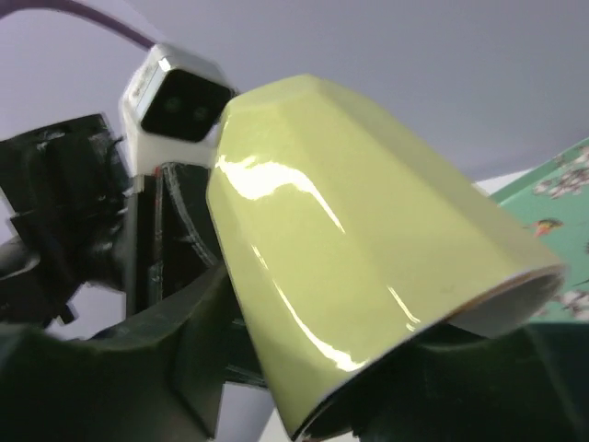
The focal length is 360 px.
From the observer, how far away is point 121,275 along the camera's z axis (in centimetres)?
20.5

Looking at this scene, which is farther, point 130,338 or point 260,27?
point 260,27

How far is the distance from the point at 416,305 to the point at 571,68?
0.572 m

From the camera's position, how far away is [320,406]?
0.078m

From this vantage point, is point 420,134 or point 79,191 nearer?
point 79,191

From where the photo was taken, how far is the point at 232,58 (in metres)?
0.762

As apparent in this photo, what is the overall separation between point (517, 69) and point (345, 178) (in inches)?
21.87

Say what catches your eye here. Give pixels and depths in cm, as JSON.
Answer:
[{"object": "mug", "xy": [367, 276], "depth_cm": 8.0}]

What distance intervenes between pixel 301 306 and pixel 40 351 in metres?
0.053

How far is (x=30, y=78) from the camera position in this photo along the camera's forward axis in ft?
2.167

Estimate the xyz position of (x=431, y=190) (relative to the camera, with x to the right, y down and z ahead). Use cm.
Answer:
(3.5, -0.7, 9.0)

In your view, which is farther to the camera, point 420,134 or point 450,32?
point 420,134

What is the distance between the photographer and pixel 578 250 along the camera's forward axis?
1.507 feet

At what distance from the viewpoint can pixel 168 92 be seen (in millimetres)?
181

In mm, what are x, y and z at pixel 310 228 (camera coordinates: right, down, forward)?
(4, 2, 90)

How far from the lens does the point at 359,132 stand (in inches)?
4.02

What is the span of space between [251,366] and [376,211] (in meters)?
0.106

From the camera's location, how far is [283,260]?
89mm
